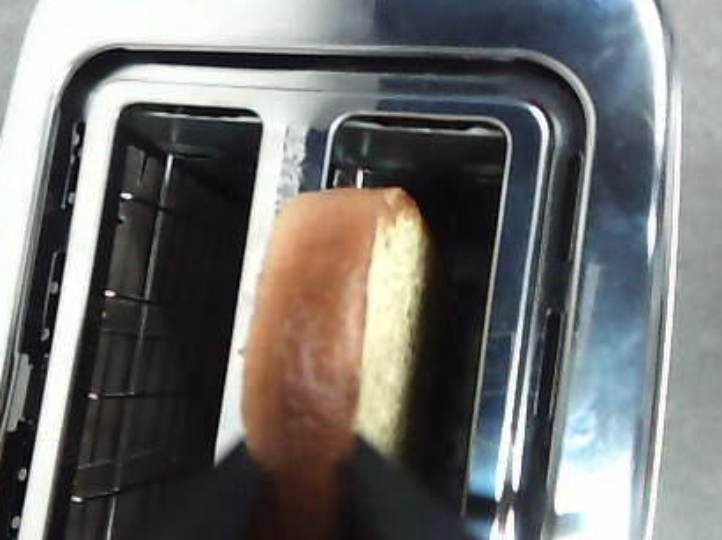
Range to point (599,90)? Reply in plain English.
Around 6.4 inches.
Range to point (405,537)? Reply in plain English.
Around 3.6 inches.
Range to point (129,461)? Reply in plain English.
Around 8.4 inches.
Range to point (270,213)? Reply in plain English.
Around 6.9 inches.
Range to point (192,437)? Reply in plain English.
Around 9.7 inches.
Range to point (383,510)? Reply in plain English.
Around 3.8 inches.
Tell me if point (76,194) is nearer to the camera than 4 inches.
No
